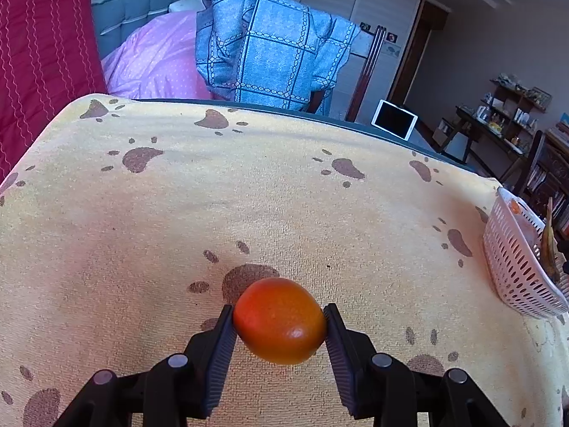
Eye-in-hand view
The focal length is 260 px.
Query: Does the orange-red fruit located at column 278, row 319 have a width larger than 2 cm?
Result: Yes
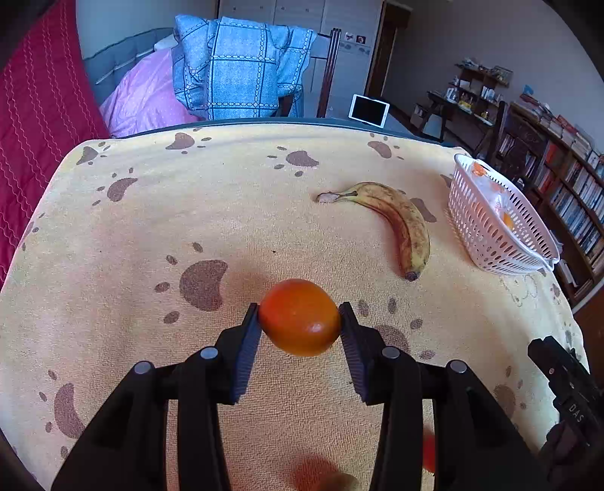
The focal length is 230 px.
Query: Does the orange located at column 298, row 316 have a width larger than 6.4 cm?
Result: No
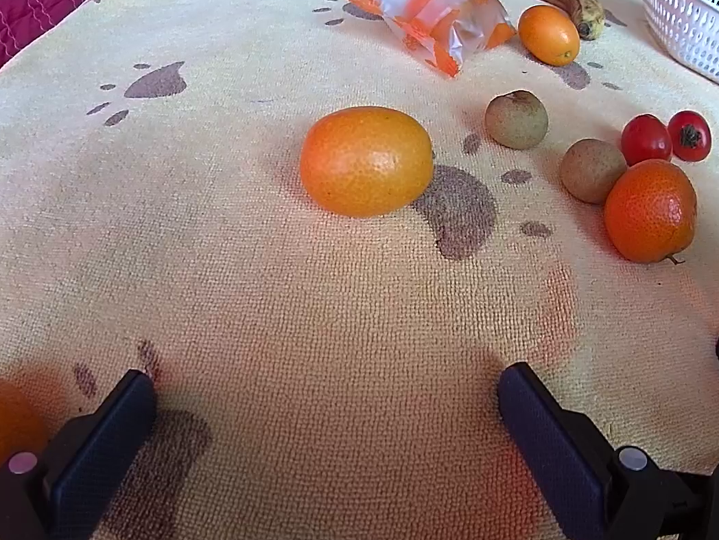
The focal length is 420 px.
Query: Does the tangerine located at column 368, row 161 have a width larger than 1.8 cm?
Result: Yes
